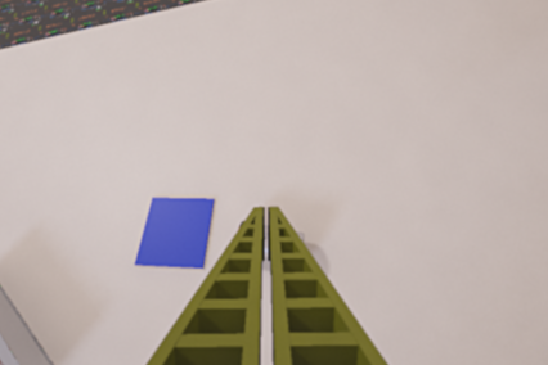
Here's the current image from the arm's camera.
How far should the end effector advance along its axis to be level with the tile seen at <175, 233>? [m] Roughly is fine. To be level with the tile seen at <175, 233>, the gripper must still advance 0.16 m.
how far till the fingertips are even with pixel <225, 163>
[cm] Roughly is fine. Projected onto the approach axis, the distance from the fingertips to pixel <225, 163> comes to 21 cm.
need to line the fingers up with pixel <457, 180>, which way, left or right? Aligning the TCP with pixel <457, 180> requires a shift to the right.
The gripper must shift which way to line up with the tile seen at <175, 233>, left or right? The tile seen at <175, 233> is positioned to the gripper's left.
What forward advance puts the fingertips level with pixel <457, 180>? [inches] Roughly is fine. The axial distance from the jaws to pixel <457, 180> is 6 in.
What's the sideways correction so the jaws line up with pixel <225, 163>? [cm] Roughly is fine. I need to move sideways to line up with pixel <225, 163>, and the move is 5 cm to the left.
